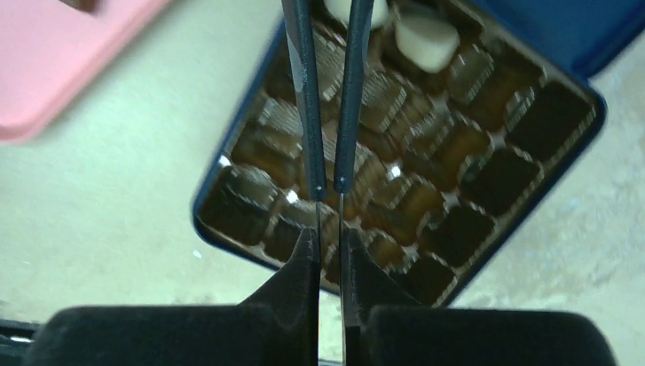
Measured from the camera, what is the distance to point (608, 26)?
24.3 centimetres

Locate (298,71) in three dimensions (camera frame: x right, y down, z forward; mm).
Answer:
(-7, -33, 116)

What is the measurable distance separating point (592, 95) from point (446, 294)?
0.15m

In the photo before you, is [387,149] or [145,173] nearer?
[387,149]

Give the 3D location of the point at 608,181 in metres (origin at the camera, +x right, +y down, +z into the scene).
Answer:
(0.226, -0.001, 0.294)

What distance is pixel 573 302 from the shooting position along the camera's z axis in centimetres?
34.8

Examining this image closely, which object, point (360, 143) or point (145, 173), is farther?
point (145, 173)

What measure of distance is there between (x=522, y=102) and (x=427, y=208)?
0.289 feet

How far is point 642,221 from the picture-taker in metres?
0.31

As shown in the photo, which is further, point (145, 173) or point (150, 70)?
point (145, 173)

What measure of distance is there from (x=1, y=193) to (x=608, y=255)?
47.9 centimetres

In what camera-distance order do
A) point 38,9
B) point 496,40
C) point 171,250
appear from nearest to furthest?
point 496,40 < point 38,9 < point 171,250

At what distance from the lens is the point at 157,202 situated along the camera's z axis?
0.28m

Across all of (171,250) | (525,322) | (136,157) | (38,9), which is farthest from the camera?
(171,250)

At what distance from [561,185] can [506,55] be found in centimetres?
14.4

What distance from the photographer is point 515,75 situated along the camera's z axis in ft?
0.70

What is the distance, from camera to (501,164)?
258mm

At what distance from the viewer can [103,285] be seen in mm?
307

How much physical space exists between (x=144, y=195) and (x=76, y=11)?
0.12 metres

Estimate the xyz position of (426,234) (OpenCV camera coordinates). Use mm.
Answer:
(75, 37, 276)

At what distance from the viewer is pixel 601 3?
0.777 feet

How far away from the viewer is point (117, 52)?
0.23 m

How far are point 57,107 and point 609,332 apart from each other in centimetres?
50.9
